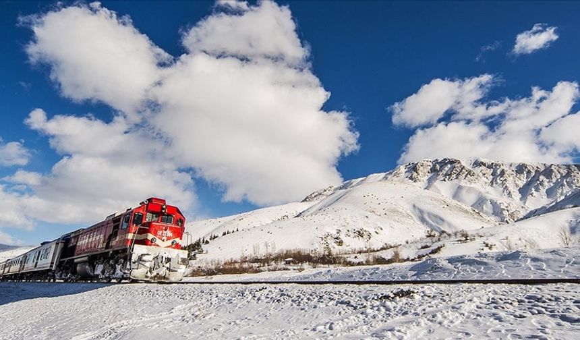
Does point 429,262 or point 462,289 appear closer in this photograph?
point 462,289

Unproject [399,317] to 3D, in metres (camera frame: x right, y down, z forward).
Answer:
(1.84, 2.47, 5.79)

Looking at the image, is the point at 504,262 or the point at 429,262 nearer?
the point at 504,262

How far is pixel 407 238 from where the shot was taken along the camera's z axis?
211ft

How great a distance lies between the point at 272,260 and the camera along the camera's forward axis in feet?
118

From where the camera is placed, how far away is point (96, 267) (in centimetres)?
2092

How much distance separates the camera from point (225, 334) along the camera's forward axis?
630 centimetres

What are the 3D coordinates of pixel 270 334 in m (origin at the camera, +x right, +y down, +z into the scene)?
(-0.33, 2.84, 5.97)

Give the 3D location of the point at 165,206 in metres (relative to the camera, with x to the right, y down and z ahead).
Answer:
(-7.11, 2.10, 19.70)

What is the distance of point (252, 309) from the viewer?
7922mm

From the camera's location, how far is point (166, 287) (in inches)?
508

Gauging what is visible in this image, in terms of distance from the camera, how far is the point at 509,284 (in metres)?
7.36

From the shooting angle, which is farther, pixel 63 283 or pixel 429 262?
pixel 63 283

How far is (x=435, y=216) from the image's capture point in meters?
78.6

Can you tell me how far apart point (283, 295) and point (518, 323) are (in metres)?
5.13

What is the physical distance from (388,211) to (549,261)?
223 feet

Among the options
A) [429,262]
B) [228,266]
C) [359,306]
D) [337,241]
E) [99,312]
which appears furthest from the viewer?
[337,241]

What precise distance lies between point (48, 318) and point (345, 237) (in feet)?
164

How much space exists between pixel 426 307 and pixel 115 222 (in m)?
18.3

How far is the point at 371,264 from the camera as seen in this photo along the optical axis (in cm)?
2573

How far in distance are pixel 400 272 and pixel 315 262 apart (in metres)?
16.5

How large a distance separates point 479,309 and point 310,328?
9.29ft

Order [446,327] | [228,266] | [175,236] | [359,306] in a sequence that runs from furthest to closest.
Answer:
1. [228,266]
2. [175,236]
3. [359,306]
4. [446,327]
